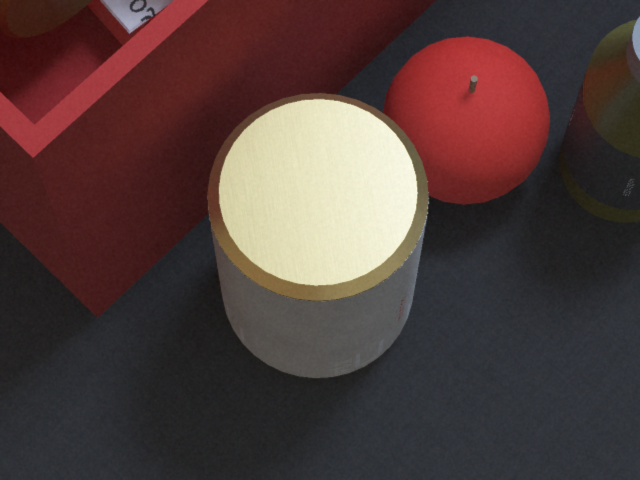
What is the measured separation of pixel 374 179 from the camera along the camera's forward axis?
60.6cm

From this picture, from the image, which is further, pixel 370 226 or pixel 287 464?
pixel 287 464

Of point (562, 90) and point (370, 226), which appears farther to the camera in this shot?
point (562, 90)

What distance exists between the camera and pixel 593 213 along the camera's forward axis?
718 mm

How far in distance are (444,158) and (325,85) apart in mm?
68

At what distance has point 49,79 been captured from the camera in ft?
2.407

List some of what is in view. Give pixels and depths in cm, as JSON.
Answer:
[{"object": "can", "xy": [317, 232], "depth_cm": 60.0}]

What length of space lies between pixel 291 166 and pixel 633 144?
0.416 feet

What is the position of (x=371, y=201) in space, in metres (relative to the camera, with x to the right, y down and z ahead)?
(0.017, -0.013, 0.603)

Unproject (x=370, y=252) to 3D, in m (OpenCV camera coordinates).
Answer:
(0.017, 0.004, 0.597)

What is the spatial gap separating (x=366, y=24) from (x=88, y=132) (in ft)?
0.562

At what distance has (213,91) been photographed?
62.2cm

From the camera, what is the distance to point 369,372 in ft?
2.289

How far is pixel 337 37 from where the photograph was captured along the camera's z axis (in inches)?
26.93

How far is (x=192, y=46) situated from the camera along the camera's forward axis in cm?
57.8

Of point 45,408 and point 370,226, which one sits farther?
point 45,408

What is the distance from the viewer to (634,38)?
617 mm

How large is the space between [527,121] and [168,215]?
5.46 inches
